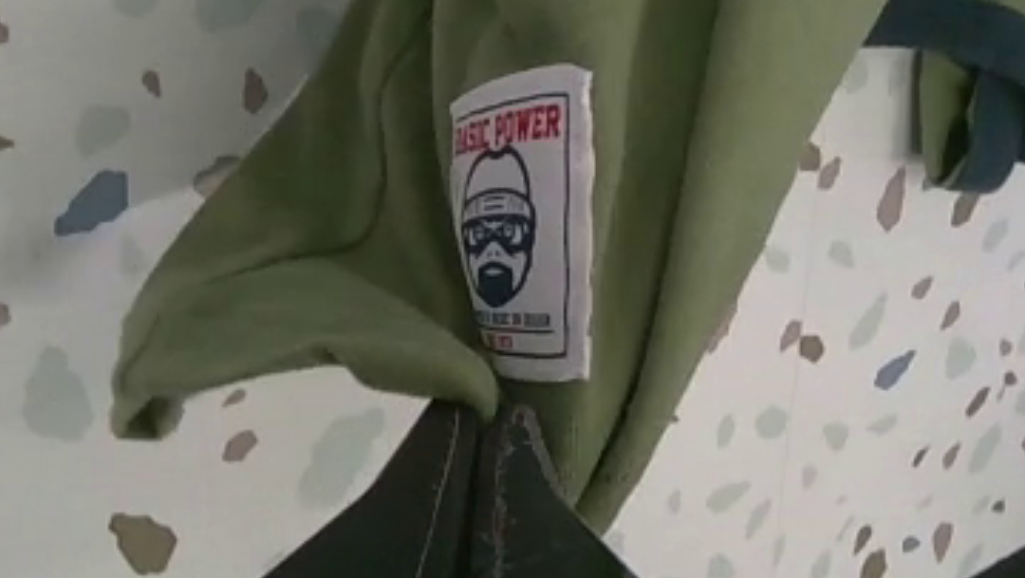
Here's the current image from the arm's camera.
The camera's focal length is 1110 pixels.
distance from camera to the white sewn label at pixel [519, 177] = 13.9 cm
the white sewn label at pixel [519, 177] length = 3.9 cm
